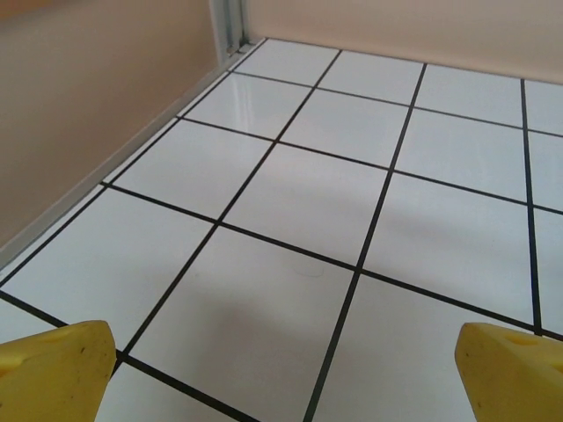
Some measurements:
Along the viewing direction, how far away is point (122,163)?
29.0 centimetres
In terms of distance to the camera, which is greater: the tiled floor located at (309,202) or point (392,274)?
the tiled floor located at (309,202)
i need the depth for point (88,83)
30.8 centimetres
Is point (275,140) in front of point (145,297), as seen from the camera?
no
Find the distance between the tiled floor located at (309,202) and point (280,398).
13.2 centimetres
what is distance between point (275,140) and point (145,297)
17.0 centimetres
